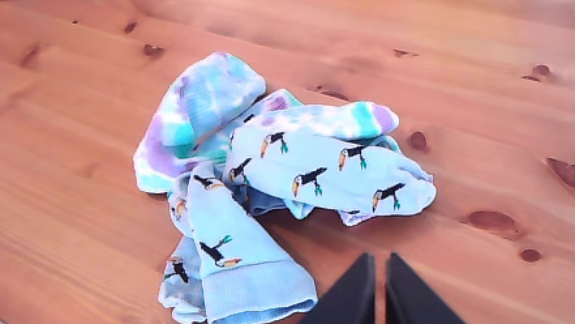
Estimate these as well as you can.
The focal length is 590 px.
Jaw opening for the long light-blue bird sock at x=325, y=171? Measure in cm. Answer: About 5.1 cm
